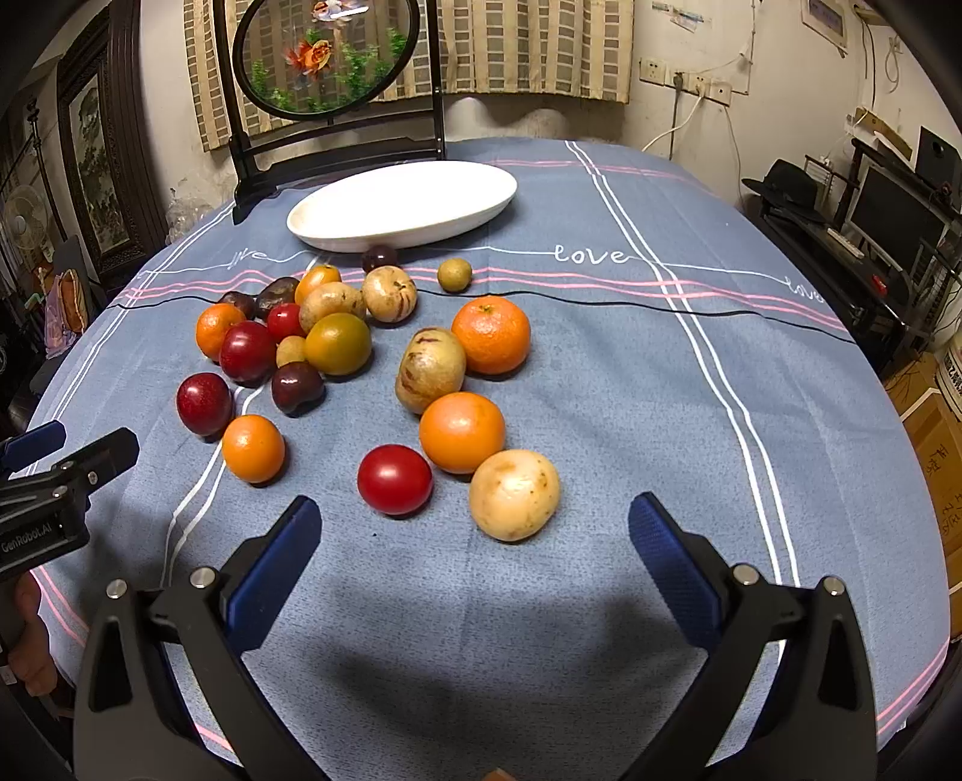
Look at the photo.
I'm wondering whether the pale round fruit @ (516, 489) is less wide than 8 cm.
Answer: Yes.
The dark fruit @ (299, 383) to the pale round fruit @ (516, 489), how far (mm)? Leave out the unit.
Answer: 138
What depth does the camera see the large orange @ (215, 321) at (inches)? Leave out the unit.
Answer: 8.5
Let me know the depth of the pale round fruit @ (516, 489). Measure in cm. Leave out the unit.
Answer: 13.4
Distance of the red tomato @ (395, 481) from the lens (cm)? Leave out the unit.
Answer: 15.0
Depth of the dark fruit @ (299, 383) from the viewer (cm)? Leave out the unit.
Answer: 19.5
